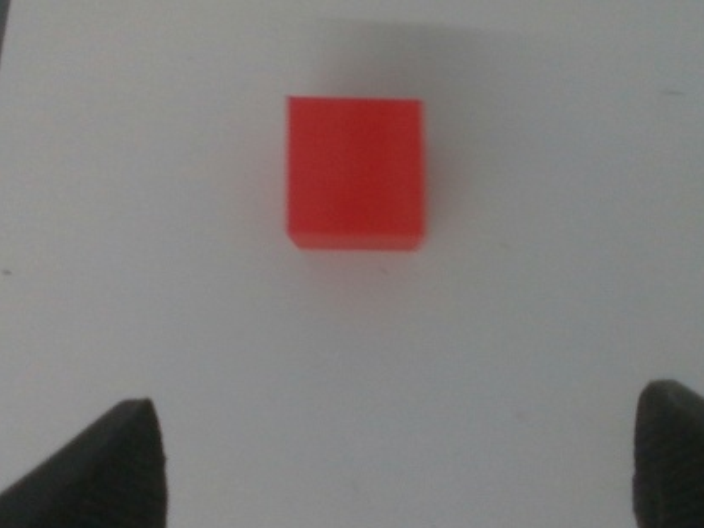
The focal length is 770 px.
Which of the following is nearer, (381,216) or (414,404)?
(381,216)

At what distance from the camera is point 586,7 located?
1.140ft

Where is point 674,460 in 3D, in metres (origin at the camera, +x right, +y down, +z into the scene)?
(0.043, 0.026, 0.103)

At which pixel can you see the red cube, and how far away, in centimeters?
(354, 171), 27.8 centimeters

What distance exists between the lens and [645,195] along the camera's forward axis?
0.334 meters

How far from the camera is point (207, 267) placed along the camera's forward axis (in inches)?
12.93

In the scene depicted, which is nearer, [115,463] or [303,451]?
[115,463]

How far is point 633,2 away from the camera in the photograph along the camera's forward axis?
347mm

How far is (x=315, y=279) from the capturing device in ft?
1.076

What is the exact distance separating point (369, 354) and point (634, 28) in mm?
190

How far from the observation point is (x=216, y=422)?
31.9 cm

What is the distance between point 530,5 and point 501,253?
0.115 metres

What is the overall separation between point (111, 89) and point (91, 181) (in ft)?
0.137

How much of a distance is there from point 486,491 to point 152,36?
24.1 centimetres

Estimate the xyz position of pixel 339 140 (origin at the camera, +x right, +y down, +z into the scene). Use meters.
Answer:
(-0.005, -0.045, 0.280)

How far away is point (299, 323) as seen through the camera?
0.325 m

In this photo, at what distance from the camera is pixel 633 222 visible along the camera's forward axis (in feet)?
1.090
